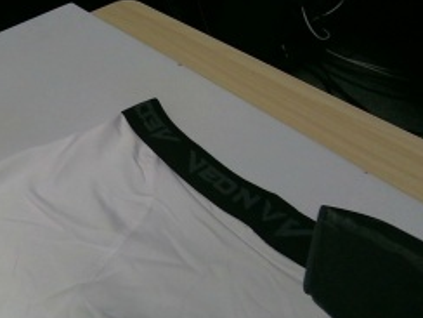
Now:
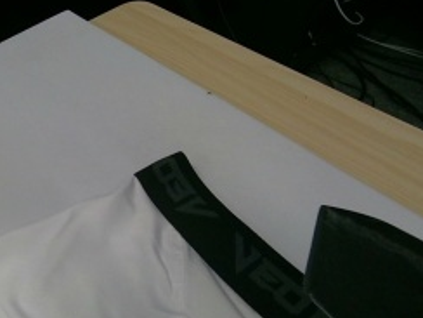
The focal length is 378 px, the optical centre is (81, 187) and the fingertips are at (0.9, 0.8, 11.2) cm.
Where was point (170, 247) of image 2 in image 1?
[145, 157]
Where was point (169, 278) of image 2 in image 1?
[143, 175]
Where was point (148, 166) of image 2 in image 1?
[131, 107]
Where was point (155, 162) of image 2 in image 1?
[136, 104]
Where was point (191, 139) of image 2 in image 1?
[164, 93]
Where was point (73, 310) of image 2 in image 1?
[76, 194]
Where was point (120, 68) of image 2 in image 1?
[113, 46]
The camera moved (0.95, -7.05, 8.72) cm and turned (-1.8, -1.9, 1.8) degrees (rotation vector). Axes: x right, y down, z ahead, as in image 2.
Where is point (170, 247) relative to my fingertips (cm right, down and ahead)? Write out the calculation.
In image 1: (145, 157)
Lens distortion: small
Corrected for the turn = (145, 157) rotated by (1.8, 1.9, -1.8) degrees = (157, 143)
Disparity in y = 143 - 247 = -104 px
Pixels from centre = 143 - 187 = -44 px
Depth = (focal length × move down - pixels from centre × move ahead) / disparity = (378 × (-7.05) - (-44) × 8.72) / (-104) = (-2664.9 - (-383.68)) / (-104) = -2281.22 / (-104) = 21.9 cm
Right of the camera = (x - centre x) × depth / focal length = (170 - 81) × 21.9 / 378 = 5.2 cm
Down from the camera = (y - centre y) × depth / focal length = (247 - 187) × 21.9 / 378 = 3.5 cm
Offset = (right, down, depth) - fingertips = (5.2, 3.5, 21.9) - (0.9, 0.8, 11.2) = (4.3, 2.7, 10.7) cm
Would closing now pinch that exact spot? no
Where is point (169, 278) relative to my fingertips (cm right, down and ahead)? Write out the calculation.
In image 1: (143, 175)
Lens distortion: small
Corrected for the turn = (143, 175) rotated by (1.8, 1.9, -1.8) degrees = (155, 161)
Disparity in y = 161 - 278 = -117 px
Pixels from centre = 161 - 187 = -26 px
Depth = (focal length × move down - pixels from centre × move ahead) / disparity = (378 × (-7.05) - (-26) × 8.72) / (-117) = (-2664.9 - (-226.72)) / (-117) = -2438.18 / (-117) = 20.8 cm
Right of the camera = (x - centre x) × depth / focal length = (169 - 81) × 20.8 / 378 = 4.8 cm
Down from the camera = (y - centre y) × depth / focal length = (278 - 187) × 20.8 / 378 = 5.0 cm
Offset = (right, down, depth) - fingertips = (4.8, 5.0, 20.8) - (0.9, 0.8, 11.2) = (3.9, 4.2, 9.6) cm
Would closing now pinch that exact spot? no
